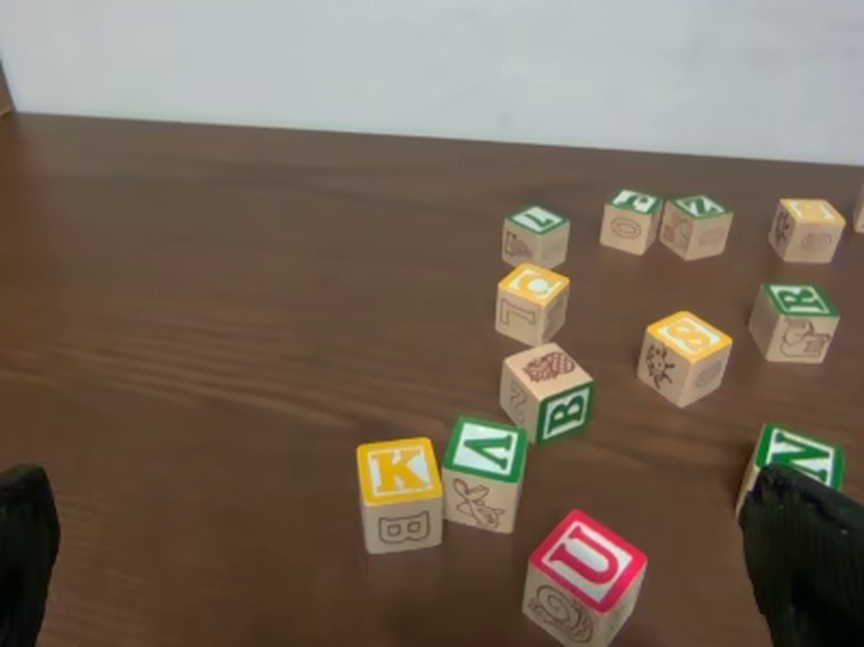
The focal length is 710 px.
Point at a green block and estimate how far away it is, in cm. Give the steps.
Location: (488, 444)
Endpoints: (449, 441), (524, 456)
Size in pixels = sqrt((524 - 449)^2 + (456 - 441)^2) = 76 px
Real size: about 3.0 cm
Depth = focal length * real size / size in pixels = 710 * 3.0 / 76 = 28.0 cm
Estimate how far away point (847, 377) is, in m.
0.353
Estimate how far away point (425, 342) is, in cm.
38.5
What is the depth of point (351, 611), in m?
0.255
